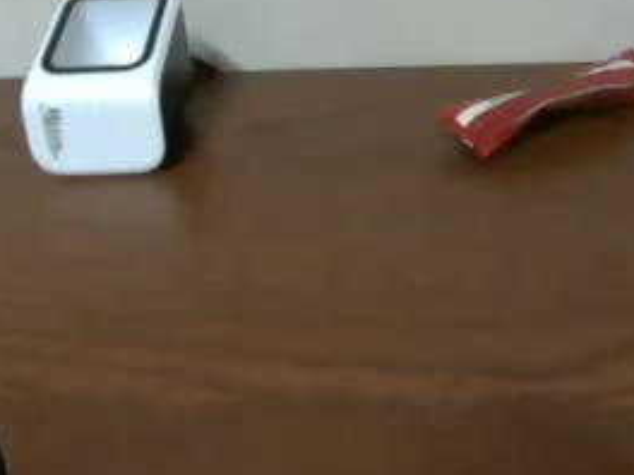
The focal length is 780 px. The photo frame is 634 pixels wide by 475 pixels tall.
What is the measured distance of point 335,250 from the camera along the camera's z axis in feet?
1.37

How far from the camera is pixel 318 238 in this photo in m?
0.43

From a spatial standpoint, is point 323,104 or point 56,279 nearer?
point 56,279

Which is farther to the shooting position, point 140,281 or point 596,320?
point 140,281

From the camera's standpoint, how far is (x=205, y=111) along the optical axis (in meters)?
0.58

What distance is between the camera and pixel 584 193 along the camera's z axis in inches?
17.21

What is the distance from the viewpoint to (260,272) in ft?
1.34

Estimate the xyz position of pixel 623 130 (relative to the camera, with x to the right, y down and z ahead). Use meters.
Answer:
(0.201, -0.070, 0.494)

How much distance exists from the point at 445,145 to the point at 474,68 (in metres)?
0.12

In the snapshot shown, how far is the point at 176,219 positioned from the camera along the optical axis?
0.46 metres

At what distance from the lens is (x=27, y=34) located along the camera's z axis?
0.64 metres

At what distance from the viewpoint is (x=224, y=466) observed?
1.015 feet

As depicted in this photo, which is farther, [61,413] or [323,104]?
[323,104]

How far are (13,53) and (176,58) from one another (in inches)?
8.19

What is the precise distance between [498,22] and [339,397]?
36.1cm

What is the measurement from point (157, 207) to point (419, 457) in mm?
238

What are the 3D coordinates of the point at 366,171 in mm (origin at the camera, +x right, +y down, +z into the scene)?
(31, -41, 481)
